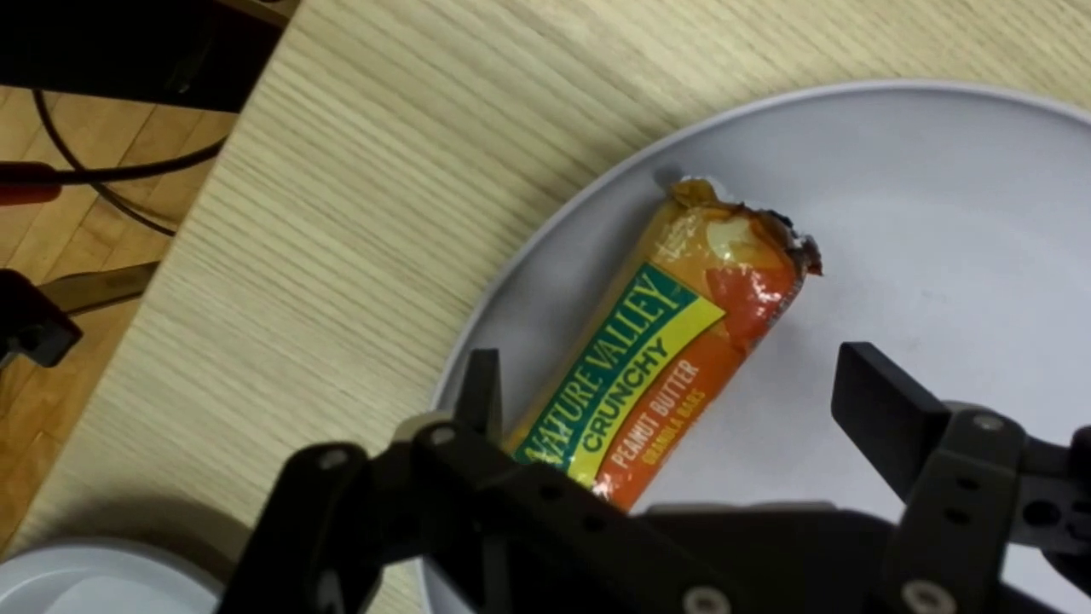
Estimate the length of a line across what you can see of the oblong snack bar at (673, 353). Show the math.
Physical size ≈ 3.8 cm
Edge pixels: (600, 305), (723, 386)
Apparent size = √((723 − 600)² + (386 − 305)²) = 147 px
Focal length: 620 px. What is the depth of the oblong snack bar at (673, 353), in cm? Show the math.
Depth = focal length × physical size ÷ apparent size = 620 × 3.8 ÷ 147 = 16.0 cm
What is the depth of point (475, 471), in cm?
10.0
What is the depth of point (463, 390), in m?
0.135
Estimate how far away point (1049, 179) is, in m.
0.170
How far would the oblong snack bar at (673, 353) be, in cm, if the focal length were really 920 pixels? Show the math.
Depth = focal length × physical size ÷ apparent size = 920 × 3.8 ÷ 147 = 23.8 cm
